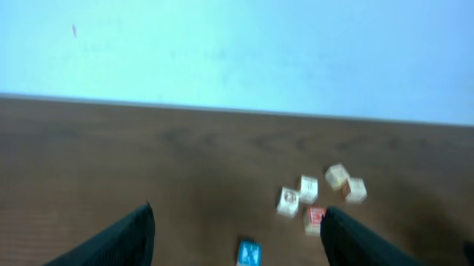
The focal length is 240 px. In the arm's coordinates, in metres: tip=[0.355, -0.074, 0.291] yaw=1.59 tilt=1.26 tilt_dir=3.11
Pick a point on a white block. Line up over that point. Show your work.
White block: at (286, 207)
Where the gripper would land: below the image
Error right in the image ≈ 0.123 m
Error up in the image ≈ 0.159 m
Image right, in the arm's axes = (cos(yaw), sin(yaw)) = (cos(1.59), sin(1.59)) = (-0.019, 1.000)
Image up, in the arm's axes = (-sin(yaw), cos(yaw)) = (-1.000, -0.019)
Move = error right * image right + error up * image up = 0.123 * (-0.019, 1.000) + 0.159 * (-1.000, -0.019) = (-0.161, 0.120) m
Target = tip + move = (0.355, -0.074) + (-0.161, 0.120) = (0.194, 0.046) m
Distance to move = sqrt((-0.161)^2 + 0.120^2) = 0.201 m
Already lined up (within 0.02 m)? 0.201 >= 0.02, so no
